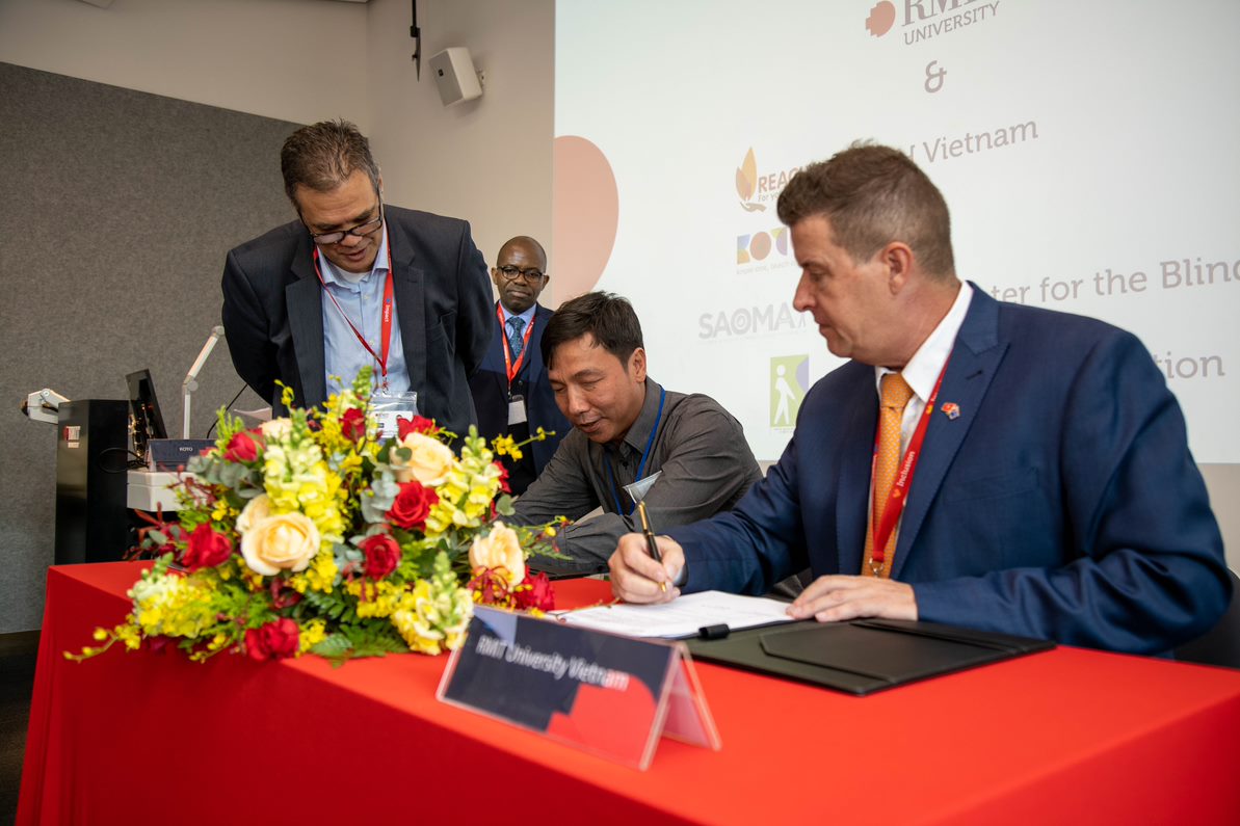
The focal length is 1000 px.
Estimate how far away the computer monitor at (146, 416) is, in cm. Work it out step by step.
Opposite edges: (140, 370), (146, 463)
Real size ≈ 35.0 cm
Apparent size = √((146 − 140)² + (463 − 370)²) = 93 px
Depth = focal length × real size / apparent size = 1000 × 35.0 / 93 = 376.3 cm
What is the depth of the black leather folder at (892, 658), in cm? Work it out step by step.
Opposite edges: (687, 647), (1054, 647)
Real size ≈ 36.9 cm
Apparent size = 1054 − 687 = 367 px
Depth = focal length × real size / apparent size = 1000 × 36.9 / 367 = 100.5 cm
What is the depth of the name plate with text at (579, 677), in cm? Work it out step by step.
Opposite edges: (440, 679), (718, 734)
Real size ≈ 20.9 cm
Apparent size = √((718 − 440)² + (734 − 679)²) = 283 px
Depth = focal length × real size / apparent size = 1000 × 20.9 / 283 = 73.9 cm
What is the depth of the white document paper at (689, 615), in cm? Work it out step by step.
Opposite edges: (586, 627), (784, 602)
Real size ≈ 24.3 cm
Apparent size = √((784 − 586)² + (627 − 602)²) = 200 px
Depth = focal length × real size / apparent size = 1000 × 24.3 / 200 = 121.5 cm
